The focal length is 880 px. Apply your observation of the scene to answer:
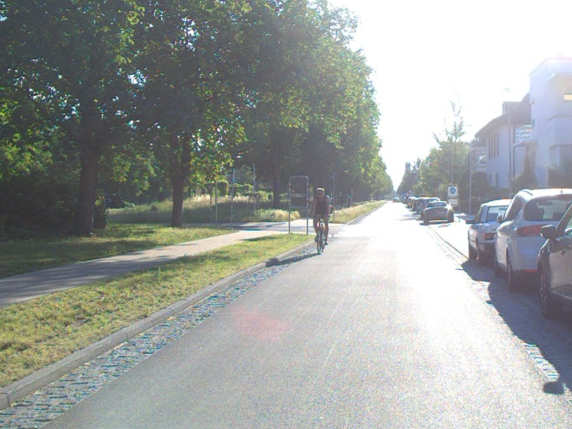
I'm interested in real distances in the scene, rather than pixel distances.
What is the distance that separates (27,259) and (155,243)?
7.60 m

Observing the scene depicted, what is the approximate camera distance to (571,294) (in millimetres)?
9367

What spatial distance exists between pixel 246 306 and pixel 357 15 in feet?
75.4

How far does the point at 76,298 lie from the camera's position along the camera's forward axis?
12512 mm

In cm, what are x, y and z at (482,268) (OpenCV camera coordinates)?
(410, 107, 1818)

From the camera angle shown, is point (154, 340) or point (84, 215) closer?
point (154, 340)

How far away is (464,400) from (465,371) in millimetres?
1042

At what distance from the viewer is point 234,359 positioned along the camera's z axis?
8.24 m

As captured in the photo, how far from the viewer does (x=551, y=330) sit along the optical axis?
9922mm

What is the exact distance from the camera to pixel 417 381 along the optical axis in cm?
709

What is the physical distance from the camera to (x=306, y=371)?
7.53m

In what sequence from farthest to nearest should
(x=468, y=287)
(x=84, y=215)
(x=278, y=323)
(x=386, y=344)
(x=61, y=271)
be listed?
1. (x=84, y=215)
2. (x=61, y=271)
3. (x=468, y=287)
4. (x=278, y=323)
5. (x=386, y=344)

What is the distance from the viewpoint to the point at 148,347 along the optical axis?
9.25 meters

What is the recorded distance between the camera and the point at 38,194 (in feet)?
81.1

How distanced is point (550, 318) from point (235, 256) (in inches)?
435

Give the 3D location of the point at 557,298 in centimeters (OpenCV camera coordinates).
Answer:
(337, 100, 1074)

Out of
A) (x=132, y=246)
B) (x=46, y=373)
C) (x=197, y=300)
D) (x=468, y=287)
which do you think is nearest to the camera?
(x=46, y=373)

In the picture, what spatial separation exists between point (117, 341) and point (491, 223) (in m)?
11.4

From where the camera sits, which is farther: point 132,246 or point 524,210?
point 132,246

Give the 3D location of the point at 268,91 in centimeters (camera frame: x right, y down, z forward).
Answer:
(-64, -432, 3223)

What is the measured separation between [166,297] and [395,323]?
3.92 m

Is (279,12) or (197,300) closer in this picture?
(197,300)

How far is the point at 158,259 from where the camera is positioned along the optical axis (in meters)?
19.2
